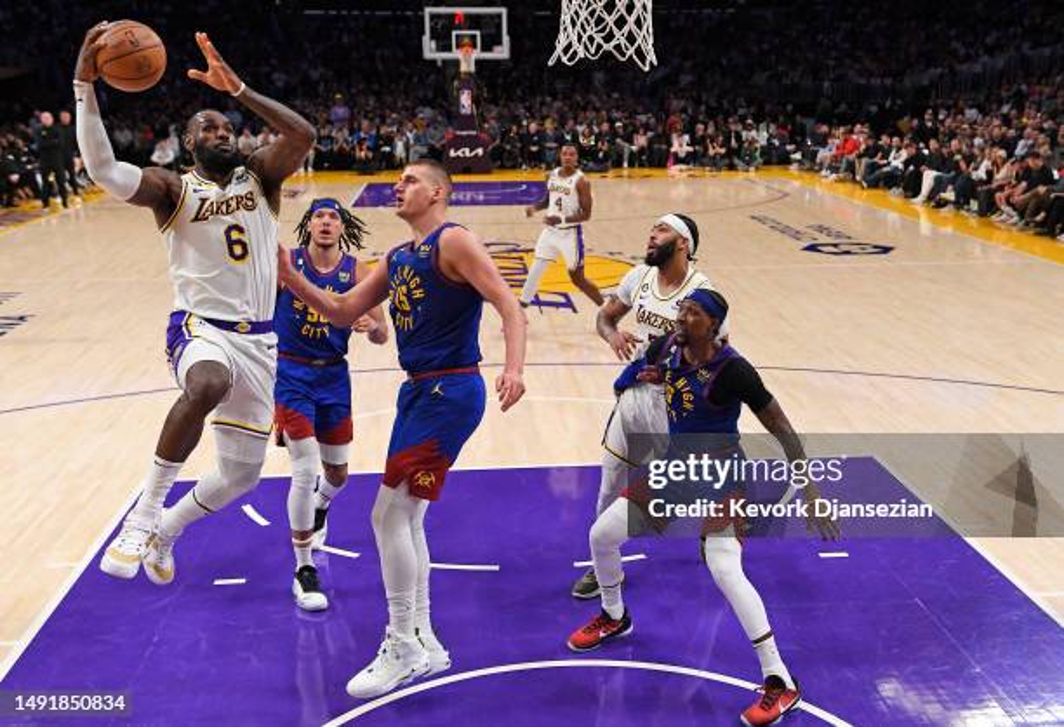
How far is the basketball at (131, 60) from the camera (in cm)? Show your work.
Opposite edges: (131, 20), (131, 92)
Real span ≈ 29.7 cm
Span in pixels = 92 − 20 = 72 px
Focal length ≈ 1100 px
Distance = focal length × real span / span in pixels = 1100 × 29.7 / 72 = 453.8 cm
